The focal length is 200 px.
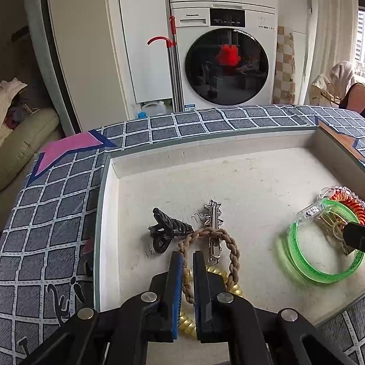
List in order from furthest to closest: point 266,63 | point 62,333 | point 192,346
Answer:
point 266,63 > point 192,346 > point 62,333

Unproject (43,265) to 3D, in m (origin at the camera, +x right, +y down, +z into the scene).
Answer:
(-0.145, 0.081, 0.164)

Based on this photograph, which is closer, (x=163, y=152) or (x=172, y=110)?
(x=163, y=152)

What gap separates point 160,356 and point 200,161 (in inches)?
8.18

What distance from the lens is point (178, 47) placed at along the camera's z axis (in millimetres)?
947

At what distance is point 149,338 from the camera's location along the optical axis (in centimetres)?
5.6

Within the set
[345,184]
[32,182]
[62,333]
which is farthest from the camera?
[32,182]

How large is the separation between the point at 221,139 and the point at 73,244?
0.655ft

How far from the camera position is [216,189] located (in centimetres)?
21.2

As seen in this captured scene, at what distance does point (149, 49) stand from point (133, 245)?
1150 millimetres

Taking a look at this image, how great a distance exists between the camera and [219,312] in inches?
2.58

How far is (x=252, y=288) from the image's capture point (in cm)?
13.2

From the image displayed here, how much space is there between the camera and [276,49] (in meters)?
0.996

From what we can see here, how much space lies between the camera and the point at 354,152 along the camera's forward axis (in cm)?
25.6

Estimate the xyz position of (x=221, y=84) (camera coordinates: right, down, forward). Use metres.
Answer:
(0.222, -0.588, 1.107)

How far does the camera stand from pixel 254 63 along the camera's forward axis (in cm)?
101.7

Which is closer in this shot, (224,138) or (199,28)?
(224,138)

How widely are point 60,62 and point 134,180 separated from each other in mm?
865

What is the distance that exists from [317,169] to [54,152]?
0.429m

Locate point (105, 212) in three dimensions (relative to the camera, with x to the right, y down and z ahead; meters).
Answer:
(-0.069, 0.025, 0.172)

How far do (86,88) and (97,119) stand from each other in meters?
0.177

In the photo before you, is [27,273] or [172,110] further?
[172,110]

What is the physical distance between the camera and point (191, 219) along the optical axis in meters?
0.186
